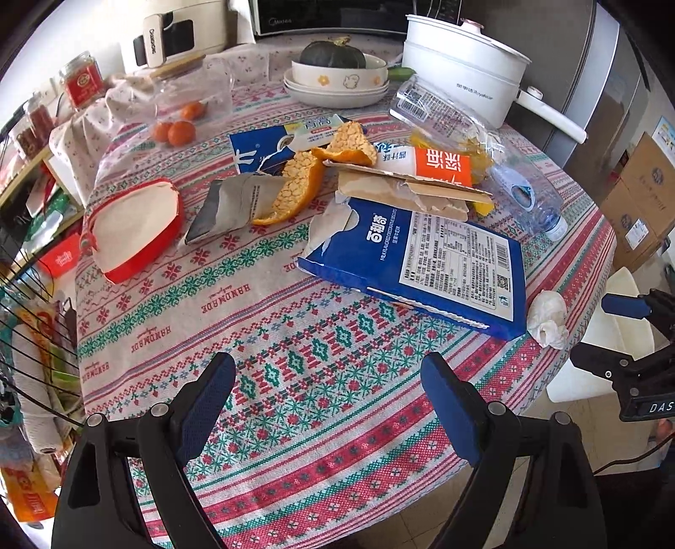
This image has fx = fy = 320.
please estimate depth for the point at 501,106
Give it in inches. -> 11.3
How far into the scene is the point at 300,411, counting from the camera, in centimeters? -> 14.6
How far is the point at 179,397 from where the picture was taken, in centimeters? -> 6.7
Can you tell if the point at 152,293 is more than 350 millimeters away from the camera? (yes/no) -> No
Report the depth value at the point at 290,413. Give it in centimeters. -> 14.5
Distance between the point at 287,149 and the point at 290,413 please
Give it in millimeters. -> 217
